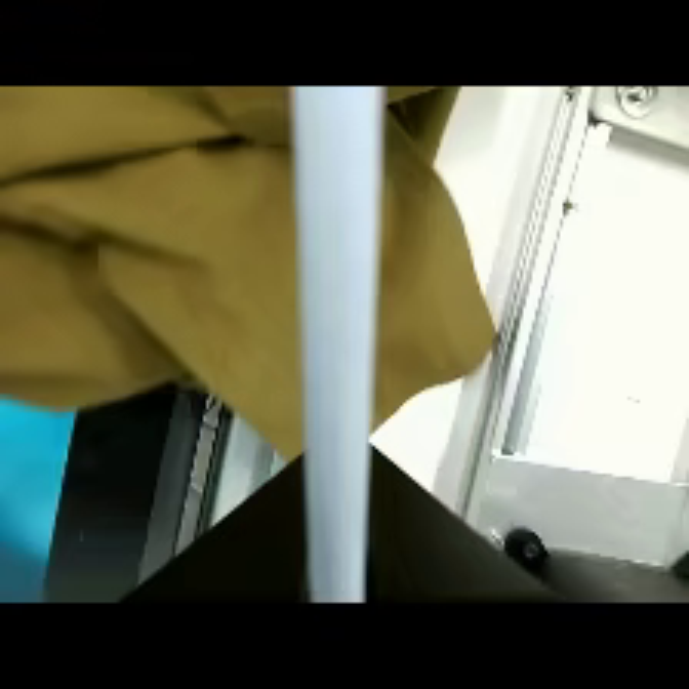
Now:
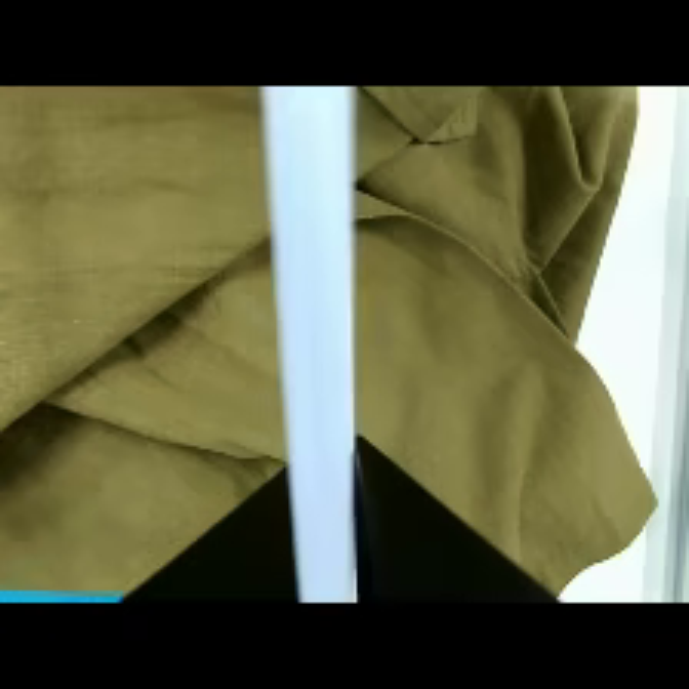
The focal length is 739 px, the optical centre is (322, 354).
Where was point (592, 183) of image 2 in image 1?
out of view
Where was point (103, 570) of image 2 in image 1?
out of view
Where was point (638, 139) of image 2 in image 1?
out of view
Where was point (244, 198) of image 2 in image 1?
out of view
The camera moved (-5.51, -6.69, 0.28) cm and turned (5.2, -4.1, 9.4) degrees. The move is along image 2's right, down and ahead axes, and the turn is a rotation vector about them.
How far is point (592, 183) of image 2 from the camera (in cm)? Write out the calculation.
Same point in image 1: out of view, so can't triangulate
Depth ≈ 32.6 cm
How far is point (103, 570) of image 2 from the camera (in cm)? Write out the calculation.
Same point in image 1: out of view, so can't triangulate
Depth ≈ 26.1 cm
